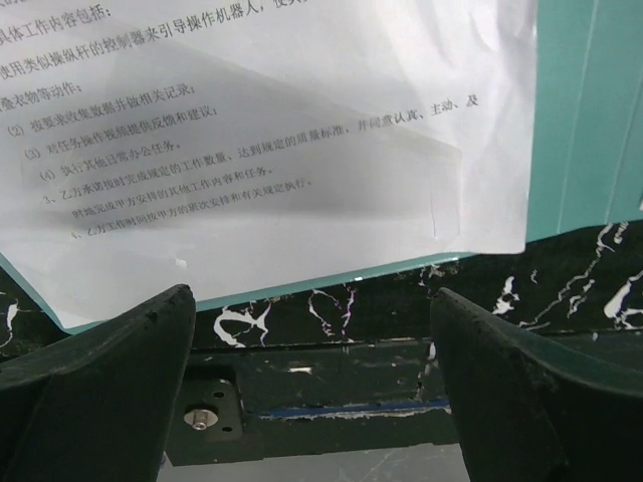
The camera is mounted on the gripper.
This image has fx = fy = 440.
Prompt: Depth reading at the surface at (132,365)? Answer in millimetres. A rough figure will do. Reply in plain English.
Response: The distance from the camera to the surface at (132,365) is 101 mm.

Prompt: Depth reading at the surface at (608,117)? Answer in millimetres. A rough figure will do. Reply in plain English.
Response: The distance from the camera to the surface at (608,117) is 157 mm.

Prompt: Depth reading at the surface at (544,387)? Answer in millimetres. A rough figure will do. Reply in plain English.
Response: The distance from the camera to the surface at (544,387) is 77 mm.

